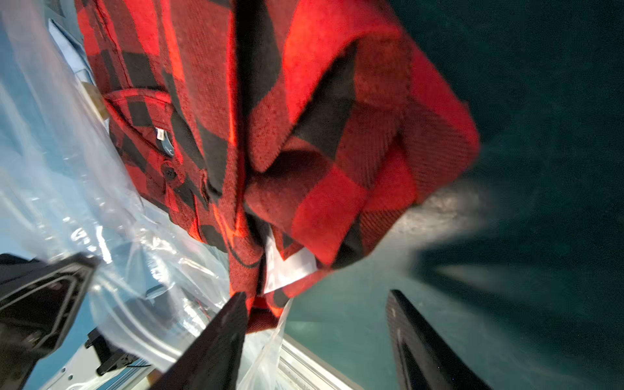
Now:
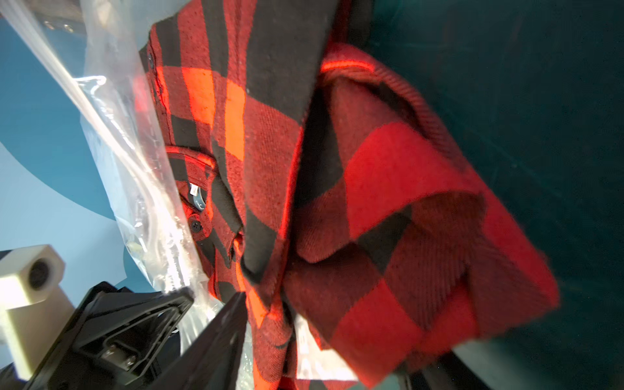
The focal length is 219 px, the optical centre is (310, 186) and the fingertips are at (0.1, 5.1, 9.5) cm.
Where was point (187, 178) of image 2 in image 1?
[152, 122]
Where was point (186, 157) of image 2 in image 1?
[145, 98]
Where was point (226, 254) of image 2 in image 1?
[201, 195]
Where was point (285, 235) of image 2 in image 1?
[235, 142]
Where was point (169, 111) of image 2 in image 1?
[119, 47]
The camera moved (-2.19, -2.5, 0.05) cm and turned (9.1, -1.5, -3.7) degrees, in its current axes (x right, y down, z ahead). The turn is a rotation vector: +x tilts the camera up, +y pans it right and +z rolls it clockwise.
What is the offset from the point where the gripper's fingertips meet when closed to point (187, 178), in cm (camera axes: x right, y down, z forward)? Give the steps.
Match in image 1: (152, 122)
Lens distortion: small, but non-square pixels can throw off triangulation
Estimated depth ≈ 21.4 cm
Right of the camera = (x - centre x) * depth / focal length = (187 - 310) * 21.4 / 219 = -12.0 cm
Down from the camera = (y - centre y) * depth / focal length = (178 - 186) * 21.4 / 219 = -0.8 cm
Offset = (right, down, depth) - fingertips = (-12.0, -0.8, 21.4) - (0.1, 5.1, 9.5) = (-12.1, -5.9, 11.9) cm
Between the fingers? no
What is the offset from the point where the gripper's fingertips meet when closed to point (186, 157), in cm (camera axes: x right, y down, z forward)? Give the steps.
Match in image 1: (145, 98)
Lens distortion: small, but non-square pixels can throw off triangulation
Estimated depth ≈ 19.9 cm
Right of the camera ≈ -11.4 cm
Down from the camera ≈ -2.5 cm
Offset = (right, down, depth) - fingertips = (-11.4, -2.5, 19.9) - (0.1, 5.1, 9.5) = (-11.5, -7.6, 10.4) cm
Between the fingers? no
